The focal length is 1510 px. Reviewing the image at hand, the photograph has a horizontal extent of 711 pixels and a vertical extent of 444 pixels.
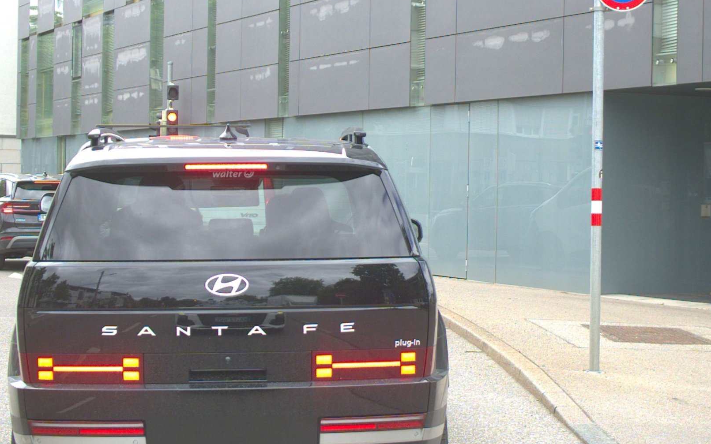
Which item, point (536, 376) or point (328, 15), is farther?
point (328, 15)

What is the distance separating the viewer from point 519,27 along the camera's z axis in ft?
73.6

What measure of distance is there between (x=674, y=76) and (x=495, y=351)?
731 centimetres

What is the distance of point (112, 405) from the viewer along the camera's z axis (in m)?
5.77

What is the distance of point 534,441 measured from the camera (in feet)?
29.3

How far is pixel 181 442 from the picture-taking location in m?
5.81

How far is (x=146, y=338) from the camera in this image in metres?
5.76

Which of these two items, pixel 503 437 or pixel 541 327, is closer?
pixel 503 437

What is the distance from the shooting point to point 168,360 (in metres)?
5.71

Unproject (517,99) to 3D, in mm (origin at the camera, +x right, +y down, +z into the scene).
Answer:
(2393, -1800, 22423)

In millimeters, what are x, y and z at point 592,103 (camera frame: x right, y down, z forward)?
(3289, -1632, 20972)

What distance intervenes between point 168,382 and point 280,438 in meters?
0.49

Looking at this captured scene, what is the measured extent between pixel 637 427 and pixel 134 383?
4.19 m

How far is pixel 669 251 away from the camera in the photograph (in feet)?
69.1

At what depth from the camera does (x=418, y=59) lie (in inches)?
993

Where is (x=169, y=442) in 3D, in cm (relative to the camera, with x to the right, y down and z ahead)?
(-72, 85, 584)

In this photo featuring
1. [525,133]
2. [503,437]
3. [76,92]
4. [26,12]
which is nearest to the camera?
[503,437]

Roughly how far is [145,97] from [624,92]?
67.0 ft

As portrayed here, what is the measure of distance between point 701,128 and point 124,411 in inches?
654

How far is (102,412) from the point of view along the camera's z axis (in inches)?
228

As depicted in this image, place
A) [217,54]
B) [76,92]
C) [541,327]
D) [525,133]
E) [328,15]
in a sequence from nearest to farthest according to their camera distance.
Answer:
[541,327]
[525,133]
[328,15]
[217,54]
[76,92]

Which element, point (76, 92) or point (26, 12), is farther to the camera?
point (26, 12)

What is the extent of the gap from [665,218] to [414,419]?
15.7 meters
